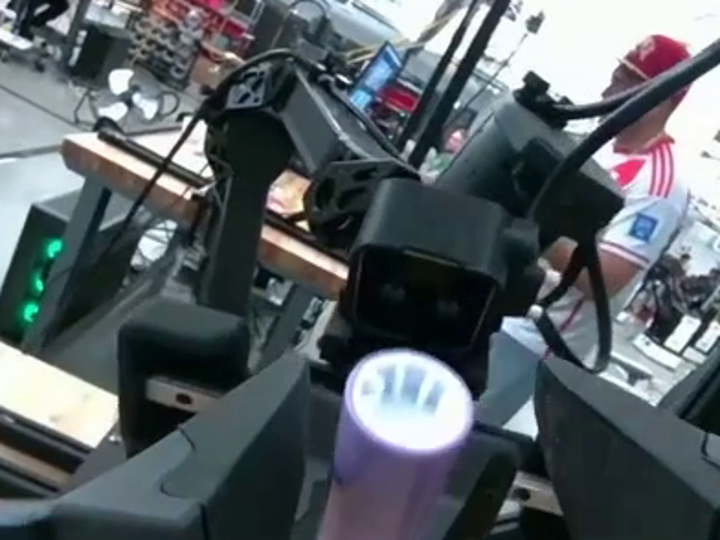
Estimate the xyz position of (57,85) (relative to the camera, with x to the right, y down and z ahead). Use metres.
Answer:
(-2.373, -1.450, 4.770)

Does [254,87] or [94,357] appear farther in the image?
[94,357]

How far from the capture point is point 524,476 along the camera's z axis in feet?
0.647

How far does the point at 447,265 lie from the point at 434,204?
0.023 meters

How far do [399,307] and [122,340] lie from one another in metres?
0.094

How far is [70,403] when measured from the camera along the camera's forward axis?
0.605m

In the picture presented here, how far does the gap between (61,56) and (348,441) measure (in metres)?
5.615

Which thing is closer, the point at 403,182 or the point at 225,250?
the point at 403,182

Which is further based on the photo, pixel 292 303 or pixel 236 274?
pixel 292 303

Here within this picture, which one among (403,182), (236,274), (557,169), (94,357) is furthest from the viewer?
(94,357)

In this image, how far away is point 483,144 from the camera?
0.826ft

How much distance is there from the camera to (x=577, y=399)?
3.42 inches

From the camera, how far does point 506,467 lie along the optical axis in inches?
7.10

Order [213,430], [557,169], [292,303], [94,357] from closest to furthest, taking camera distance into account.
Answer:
[213,430]
[557,169]
[292,303]
[94,357]

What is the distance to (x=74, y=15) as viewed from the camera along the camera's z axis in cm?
478.1

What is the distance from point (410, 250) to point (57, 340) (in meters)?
1.773

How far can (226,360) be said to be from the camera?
0.208m

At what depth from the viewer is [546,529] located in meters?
0.212

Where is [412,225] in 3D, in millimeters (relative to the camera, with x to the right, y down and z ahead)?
(17, -14, 187)

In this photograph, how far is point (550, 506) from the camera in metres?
0.201

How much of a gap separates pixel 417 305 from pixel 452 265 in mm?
23

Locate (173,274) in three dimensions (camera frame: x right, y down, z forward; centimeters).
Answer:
(-77.5, 2.1, 250.8)

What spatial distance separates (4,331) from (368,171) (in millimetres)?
1946
